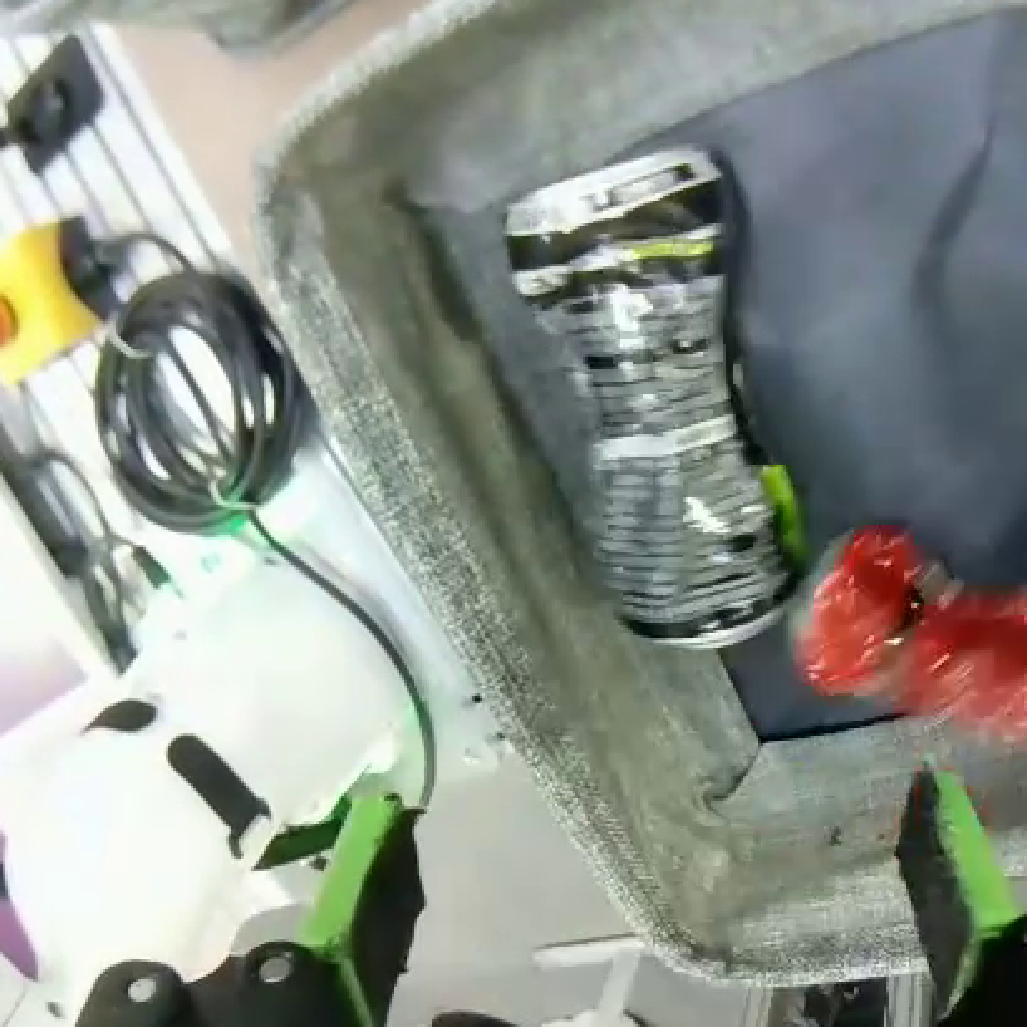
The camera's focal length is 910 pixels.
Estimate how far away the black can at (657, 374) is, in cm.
24.2
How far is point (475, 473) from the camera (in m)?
0.26
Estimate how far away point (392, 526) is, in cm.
22.8
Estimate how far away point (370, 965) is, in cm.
11.2
